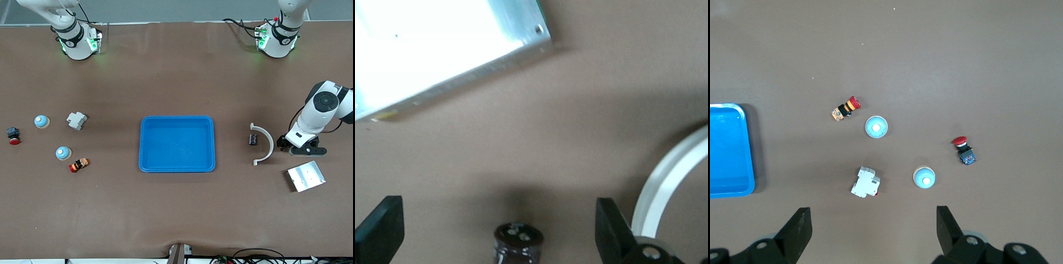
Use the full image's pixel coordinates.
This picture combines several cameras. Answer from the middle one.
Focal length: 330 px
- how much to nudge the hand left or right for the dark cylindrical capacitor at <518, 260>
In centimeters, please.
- right by 0.9 cm
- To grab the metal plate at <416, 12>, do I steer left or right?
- left
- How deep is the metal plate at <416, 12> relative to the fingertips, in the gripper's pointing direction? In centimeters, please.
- 2.5 cm
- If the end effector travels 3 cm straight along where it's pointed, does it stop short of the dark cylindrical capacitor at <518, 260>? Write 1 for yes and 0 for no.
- 0
